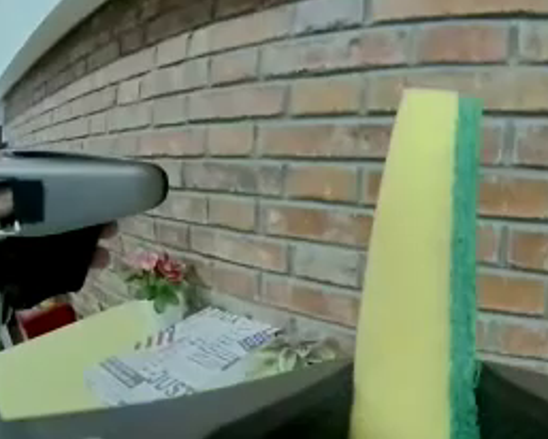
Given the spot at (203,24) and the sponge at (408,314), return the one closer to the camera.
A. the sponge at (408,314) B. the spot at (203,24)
A
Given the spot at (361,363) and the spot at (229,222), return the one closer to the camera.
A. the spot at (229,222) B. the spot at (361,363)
B
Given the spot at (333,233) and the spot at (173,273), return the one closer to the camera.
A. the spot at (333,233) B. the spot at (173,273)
A
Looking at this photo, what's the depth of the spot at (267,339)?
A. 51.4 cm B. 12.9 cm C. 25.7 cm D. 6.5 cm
A
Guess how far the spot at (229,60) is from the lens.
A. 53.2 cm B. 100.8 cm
A
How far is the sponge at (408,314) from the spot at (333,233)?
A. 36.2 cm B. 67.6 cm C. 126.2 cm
A
